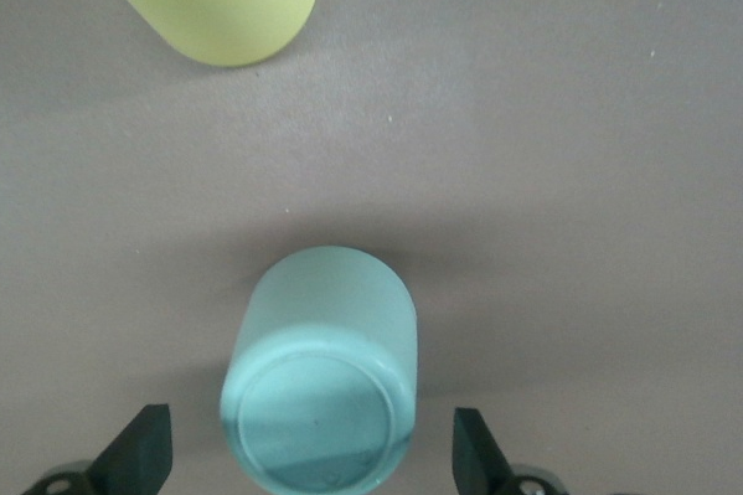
Q1. Is the yellow cup at (226, 4) positioned to the left or right of the gripper in this frame?
A1. left

Q2. What distance separates the yellow cup at (226, 4) from the camera? Use inches. Just the number.
A2. 5.8

Q3. Compute the distance between the fingertips and the mint cup at (316, 407). Use inches. Just the number.
A3. 1.4

